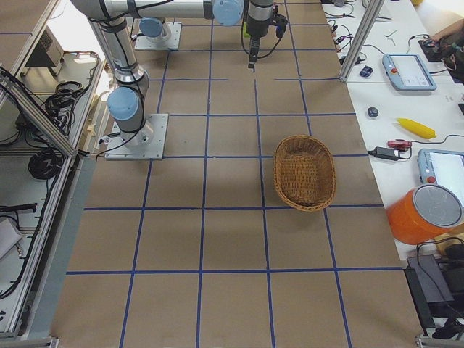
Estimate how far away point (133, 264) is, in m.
0.959
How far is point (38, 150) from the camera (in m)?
1.958
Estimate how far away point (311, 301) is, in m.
0.894
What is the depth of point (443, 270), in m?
0.949
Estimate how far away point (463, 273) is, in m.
0.890
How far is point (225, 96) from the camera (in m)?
1.361
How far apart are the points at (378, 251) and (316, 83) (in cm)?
86.5
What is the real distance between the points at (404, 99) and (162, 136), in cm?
129.5
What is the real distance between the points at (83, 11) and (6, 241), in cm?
153.8
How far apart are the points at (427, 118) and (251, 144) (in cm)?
94.4
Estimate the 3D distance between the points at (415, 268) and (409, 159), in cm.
53.9
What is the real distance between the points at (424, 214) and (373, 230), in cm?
17.3
